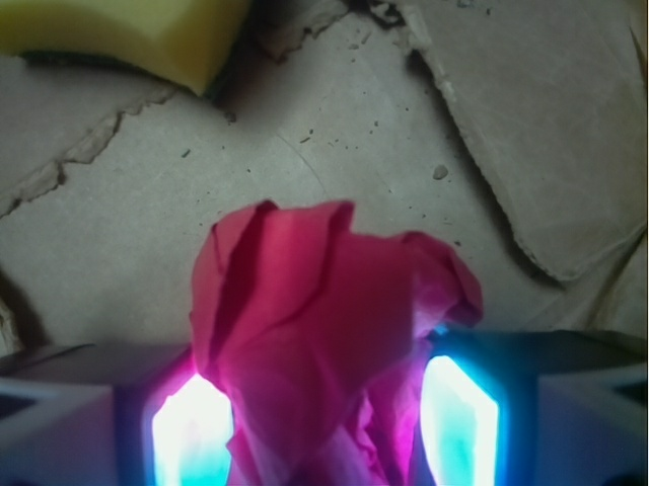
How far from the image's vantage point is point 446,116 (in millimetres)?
72

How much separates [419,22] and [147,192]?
0.226 ft

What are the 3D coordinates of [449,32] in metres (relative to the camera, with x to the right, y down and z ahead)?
(0.031, -0.047, 0.071)

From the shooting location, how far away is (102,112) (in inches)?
2.69

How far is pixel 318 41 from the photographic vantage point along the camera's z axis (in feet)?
0.23

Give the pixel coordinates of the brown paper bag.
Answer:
[487,152]

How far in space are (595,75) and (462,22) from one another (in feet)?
0.12

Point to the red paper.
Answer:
(325,345)

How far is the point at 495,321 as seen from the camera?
7.3 cm

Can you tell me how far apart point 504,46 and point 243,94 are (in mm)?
60

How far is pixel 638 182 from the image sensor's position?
2.85 inches

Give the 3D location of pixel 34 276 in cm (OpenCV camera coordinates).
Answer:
(-5.8, 0.6, 6.7)

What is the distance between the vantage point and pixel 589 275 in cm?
7.3

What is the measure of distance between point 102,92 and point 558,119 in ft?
0.33

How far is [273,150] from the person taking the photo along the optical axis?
0.232ft

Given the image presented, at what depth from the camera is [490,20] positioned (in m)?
0.07
